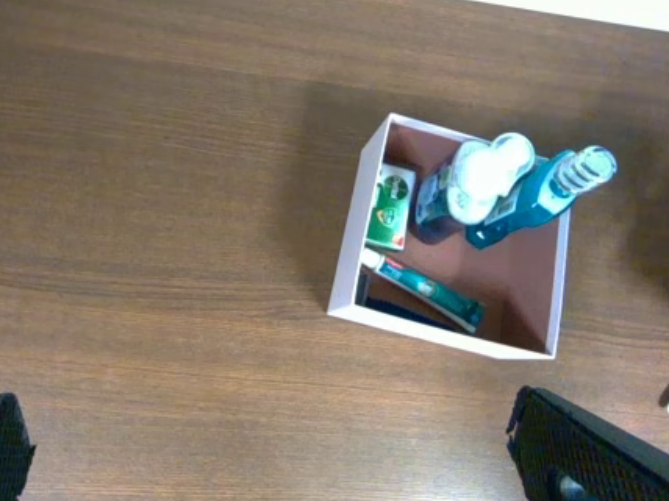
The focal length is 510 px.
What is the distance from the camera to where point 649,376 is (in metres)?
0.599

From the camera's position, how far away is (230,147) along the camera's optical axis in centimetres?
54.3

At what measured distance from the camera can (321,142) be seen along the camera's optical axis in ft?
1.866

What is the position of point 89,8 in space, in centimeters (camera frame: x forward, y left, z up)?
(54.0, 27.8, 27.5)

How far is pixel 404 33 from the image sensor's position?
62.5 cm

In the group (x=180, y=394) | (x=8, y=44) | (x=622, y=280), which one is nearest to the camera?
(x=180, y=394)

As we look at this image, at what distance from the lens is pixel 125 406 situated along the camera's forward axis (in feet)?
1.523

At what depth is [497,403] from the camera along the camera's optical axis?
552mm

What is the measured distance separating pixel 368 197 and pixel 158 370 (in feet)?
0.856

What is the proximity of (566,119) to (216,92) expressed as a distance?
426 millimetres

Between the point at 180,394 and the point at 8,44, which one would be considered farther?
the point at 8,44

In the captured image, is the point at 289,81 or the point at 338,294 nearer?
the point at 338,294

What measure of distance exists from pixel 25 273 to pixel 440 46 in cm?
53.7

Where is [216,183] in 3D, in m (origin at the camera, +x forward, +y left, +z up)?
(0.531, 0.127, 0.072)

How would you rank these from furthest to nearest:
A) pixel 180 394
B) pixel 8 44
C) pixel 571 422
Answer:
1. pixel 8 44
2. pixel 180 394
3. pixel 571 422

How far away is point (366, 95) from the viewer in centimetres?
59.5

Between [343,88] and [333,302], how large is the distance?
253 mm

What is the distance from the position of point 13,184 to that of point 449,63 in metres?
0.515

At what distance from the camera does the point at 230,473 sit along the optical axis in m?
0.474

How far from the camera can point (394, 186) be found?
0.544 m

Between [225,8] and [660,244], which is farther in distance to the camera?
[660,244]

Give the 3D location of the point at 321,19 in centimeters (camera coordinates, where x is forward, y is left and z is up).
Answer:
(60.3, 1.7, 27.8)

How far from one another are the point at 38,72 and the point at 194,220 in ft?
0.782
